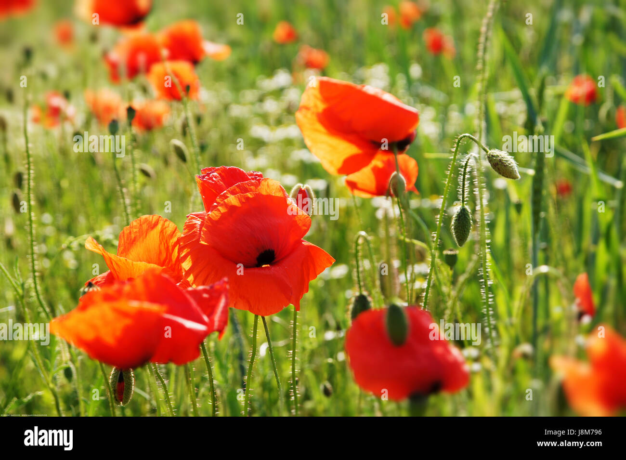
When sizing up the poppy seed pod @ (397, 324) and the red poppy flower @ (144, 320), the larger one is the red poppy flower.
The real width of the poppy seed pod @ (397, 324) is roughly 0.8 cm.
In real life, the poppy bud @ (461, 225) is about 2.2 cm long.
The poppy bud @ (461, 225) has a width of 1.0 cm.
